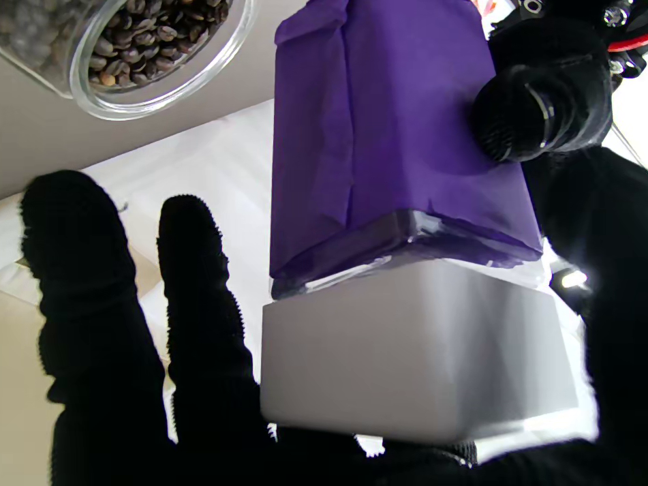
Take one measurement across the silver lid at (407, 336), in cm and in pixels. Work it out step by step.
Physical size ≈ 3.0 cm
Edges: (396, 268), (426, 443)
Size in pixels = √((426 − 396)² + (443 − 268)²) = 178 px
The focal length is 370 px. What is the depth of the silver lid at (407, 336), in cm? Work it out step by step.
Distance = focal length × physical size ÷ size in pixels = 370 × 3.0 ÷ 178 = 6.2 cm
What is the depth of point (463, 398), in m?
0.061
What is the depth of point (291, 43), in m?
0.120
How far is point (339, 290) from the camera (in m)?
0.079
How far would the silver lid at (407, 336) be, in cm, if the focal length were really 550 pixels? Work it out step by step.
Distance = focal length × physical size ÷ size in pixels = 550 × 3.0 ÷ 178 = 9.3 cm
